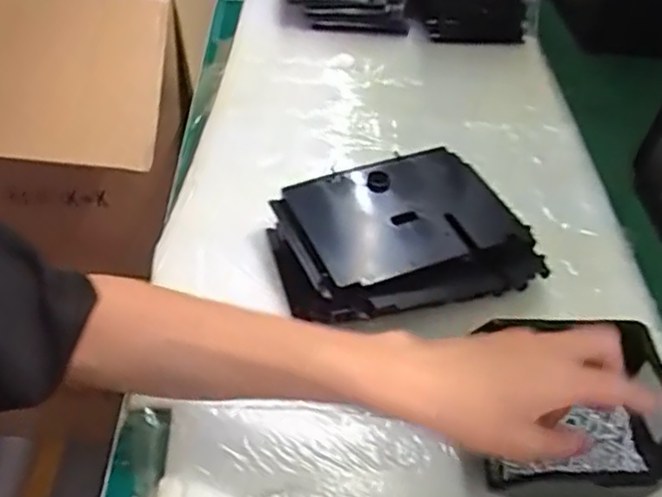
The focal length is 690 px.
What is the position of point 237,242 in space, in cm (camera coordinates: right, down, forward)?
(-8.4, -0.5, 61.8)

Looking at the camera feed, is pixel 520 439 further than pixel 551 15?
No

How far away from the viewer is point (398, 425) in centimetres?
48.5

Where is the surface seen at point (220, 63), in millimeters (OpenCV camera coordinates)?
(-137, -228, 851)

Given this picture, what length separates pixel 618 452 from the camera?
18.96 inches

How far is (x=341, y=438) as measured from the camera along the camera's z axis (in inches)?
18.97

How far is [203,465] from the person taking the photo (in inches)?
18.23

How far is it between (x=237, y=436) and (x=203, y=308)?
0.121 m

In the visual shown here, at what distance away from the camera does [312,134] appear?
2.483 feet

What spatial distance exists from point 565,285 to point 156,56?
45.3cm

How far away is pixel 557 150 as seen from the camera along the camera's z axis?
732mm

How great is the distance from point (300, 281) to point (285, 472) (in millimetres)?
149

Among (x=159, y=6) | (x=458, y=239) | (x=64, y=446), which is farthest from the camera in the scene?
(x=64, y=446)

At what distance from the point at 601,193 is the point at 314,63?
37.8 cm

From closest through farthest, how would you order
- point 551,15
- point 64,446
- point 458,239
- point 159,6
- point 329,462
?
point 329,462 → point 458,239 → point 159,6 → point 551,15 → point 64,446

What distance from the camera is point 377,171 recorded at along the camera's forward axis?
1.968 ft

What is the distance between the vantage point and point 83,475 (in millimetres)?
1156

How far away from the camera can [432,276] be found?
1.753 ft

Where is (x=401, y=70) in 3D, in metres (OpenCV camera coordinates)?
(0.086, -0.216, 0.834)

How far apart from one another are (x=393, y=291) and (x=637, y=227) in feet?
1.051

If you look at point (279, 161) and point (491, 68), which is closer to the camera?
point (279, 161)

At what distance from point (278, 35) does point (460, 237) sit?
1.571ft

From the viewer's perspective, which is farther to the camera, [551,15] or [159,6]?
[551,15]
